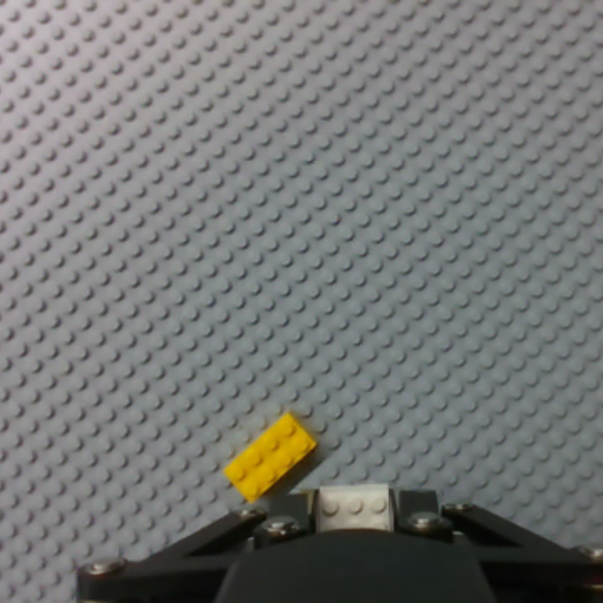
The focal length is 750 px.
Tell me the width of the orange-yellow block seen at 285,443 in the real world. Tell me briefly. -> The orange-yellow block seen at 285,443 measures 1.6 centimeters across.
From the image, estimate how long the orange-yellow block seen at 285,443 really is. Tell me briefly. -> The longest visible dimension of the orange-yellow block seen at 285,443 is 3.2 centimeters.
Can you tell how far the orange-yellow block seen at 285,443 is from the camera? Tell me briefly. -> The distance between the lens and the orange-yellow block seen at 285,443 is 27.8 centimeters.
